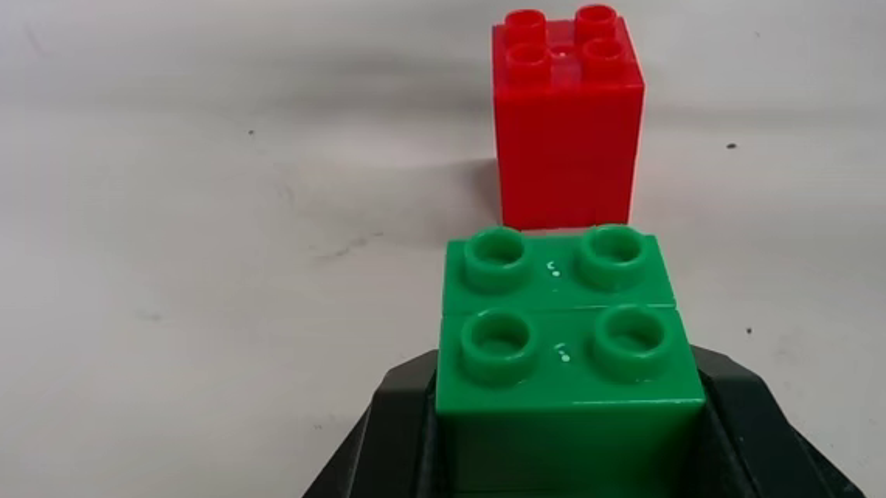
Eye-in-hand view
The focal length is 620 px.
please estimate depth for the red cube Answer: 13.0cm
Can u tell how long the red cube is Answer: 4.7cm
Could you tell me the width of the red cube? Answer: 3.1cm
